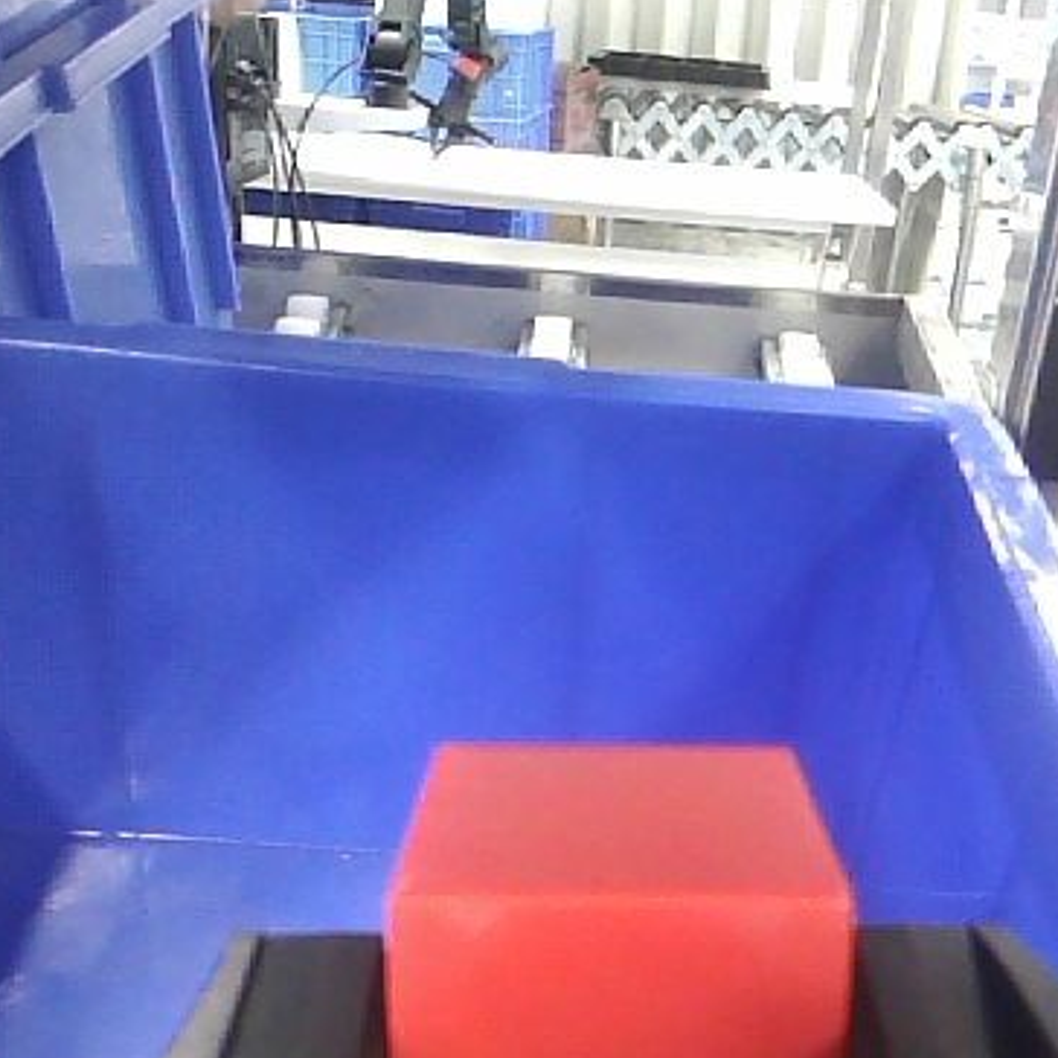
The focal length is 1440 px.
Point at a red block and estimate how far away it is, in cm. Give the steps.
Position in the image: (623, 919)
Opposite edges: (390, 1020), (847, 1020)
Span in pixels = 847 − 390 = 457 px
Real span ≈ 3.3 cm
Distance from the camera = focal length × real span ÷ span in pixels = 1440 × 3.3 ÷ 457 = 10.4 cm
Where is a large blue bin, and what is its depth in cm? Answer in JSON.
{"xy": [94, 635], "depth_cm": 42.4}
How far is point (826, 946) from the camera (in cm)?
10.1
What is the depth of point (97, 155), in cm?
56.0
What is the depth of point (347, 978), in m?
0.103
